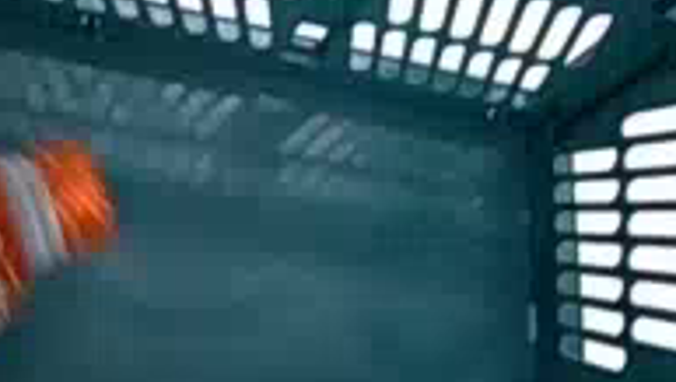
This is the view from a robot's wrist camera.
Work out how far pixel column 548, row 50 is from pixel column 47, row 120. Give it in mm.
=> Approximately 200 millimeters.
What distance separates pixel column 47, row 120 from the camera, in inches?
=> Depth: 11.8 inches.
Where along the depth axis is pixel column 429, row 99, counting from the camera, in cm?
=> 35.2 centimeters.
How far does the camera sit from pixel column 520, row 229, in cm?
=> I'd estimate 36.1 centimeters.
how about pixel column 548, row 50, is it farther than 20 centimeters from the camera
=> yep
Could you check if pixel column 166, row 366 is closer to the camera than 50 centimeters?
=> yep
